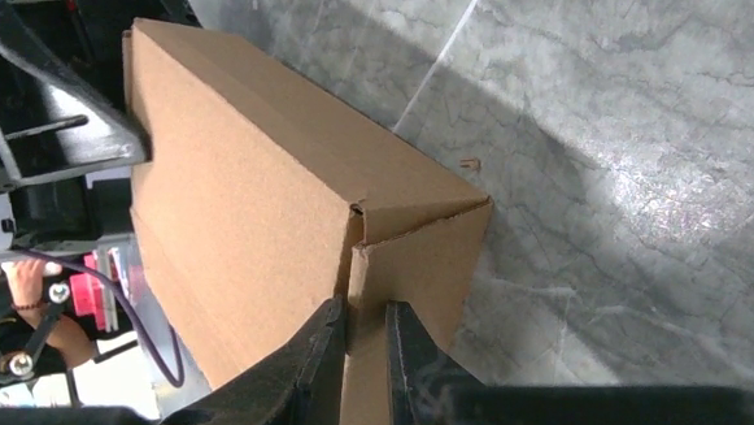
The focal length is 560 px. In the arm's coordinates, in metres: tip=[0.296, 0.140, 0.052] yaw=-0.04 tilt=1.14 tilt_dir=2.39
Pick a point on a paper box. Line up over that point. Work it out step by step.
Paper box: at (293, 208)
Spot straight below the gripper: (494, 285)
Error right in the image ≈ -0.026 m
Error up in the image ≈ 0.025 m
Image right, in the arm's axes = (cos(yaw), sin(yaw)) = (cos(-0.04), sin(-0.04)) = (0.999, -0.040)
Image up, in the arm's axes = (-sin(yaw), cos(yaw)) = (0.040, 0.999)
Move = error right × image right + error up × image up = -0.026 × (0.999, -0.040) + 0.025 × (0.040, 0.999) = (-0.025, 0.026) m
Target = tip + move = (0.296, 0.140) + (-0.025, 0.026) = (0.271, 0.166) m
Length of the move = √((-0.025)² + 0.026²) = 0.036 m
Lined up to begin with (within 0.02 m)? 0.036 ≥ 0.02, so no
